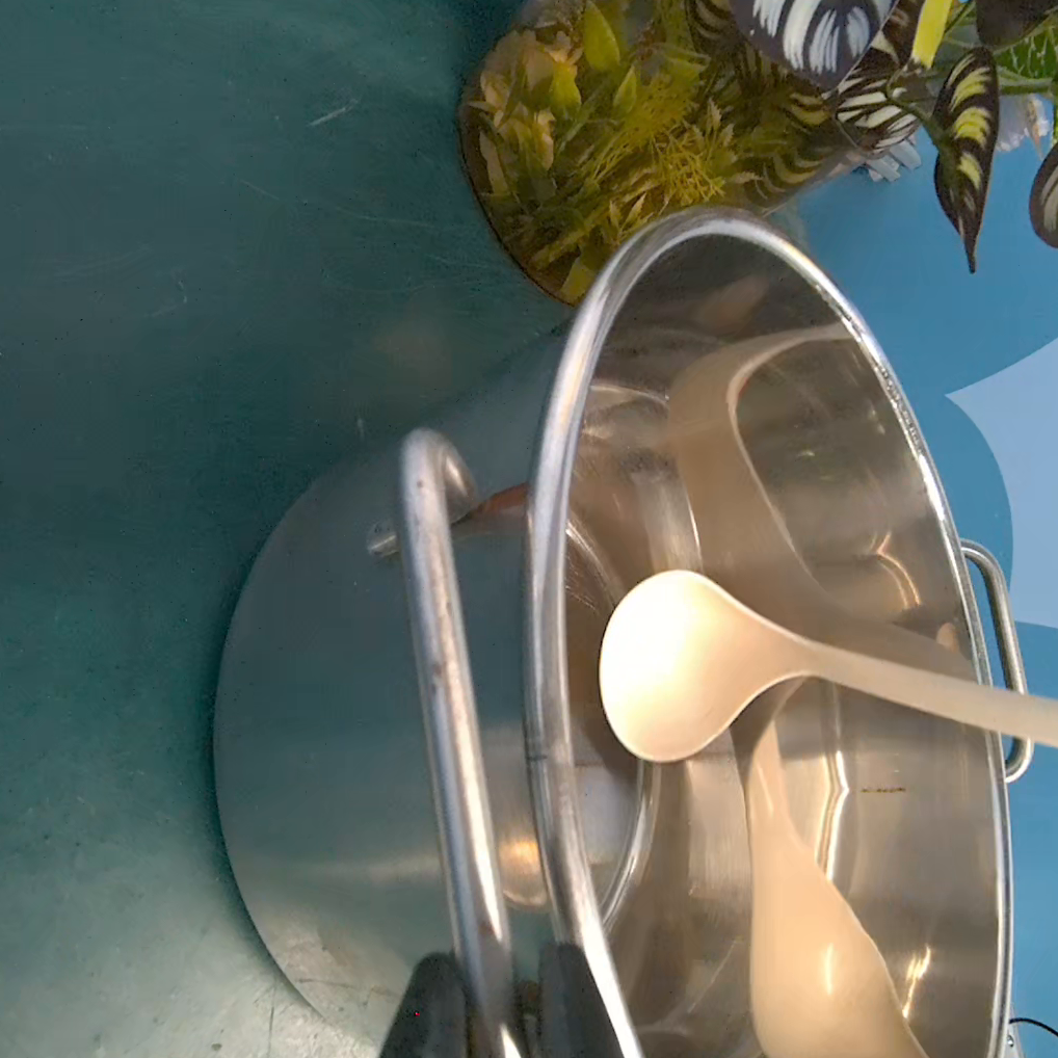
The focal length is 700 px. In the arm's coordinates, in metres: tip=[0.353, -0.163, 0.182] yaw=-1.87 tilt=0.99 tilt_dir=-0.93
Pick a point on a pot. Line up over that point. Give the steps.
Pot: pixel (481, 832)
Where the gripper would land: (508, 935)
Gap right in the picture ~ -0.003 m
Gap up in the picture ~ 0.013 m
Picture right, in the arm's axes = (cos(yaw), sin(yaw)) = (cos(-1.87), sin(-1.87)) = (-0.295, -0.956)
Picture up, in the arm's axes = (-sin(yaw), cos(yaw)) = (0.956, -0.295)
Move = gap right * picture right + gap up * picture up = -0.003 * (-0.295, -0.956) + 0.013 * (0.956, -0.295) = (0.013, -0.001) m
Target = tip + move = (0.353, -0.163) + (0.013, -0.001) = (0.366, -0.164) m
Length of the move = sqrt(0.013**2 + (-0.001)**2) = 0.013 m
Lined up before the move (within 0.02 m)? 0.013 < 0.02, so yes
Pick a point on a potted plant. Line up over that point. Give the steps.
Potted plant: pixel (751, 31)
Where the gripper would land: (508, 935)
Gap right in the picture ~ 0.092 m
Gap up in the picture ~ 0.217 m
Picture right, in the arm's axes = (cos(yaw), sin(yaw)) = (cos(-1.87), sin(-1.87)) = (-0.295, -0.956)
Picture up, in the arm's axes = (-sin(yaw), cos(yaw)) = (0.956, -0.295)
Move = gap right * picture right + gap up * picture up = 0.092 * (-0.295, -0.956) + 0.217 * (0.956, -0.295) = (0.180, -0.152) m
Target = tip + move = (0.353, -0.163) + (0.180, -0.152) = (0.533, -0.315) m
Length of the move = sqrt(0.180**2 + (-0.152)**2) = 0.236 m
Lined up before the move (within 0.02 m)? 0.236 >= 0.02, so no
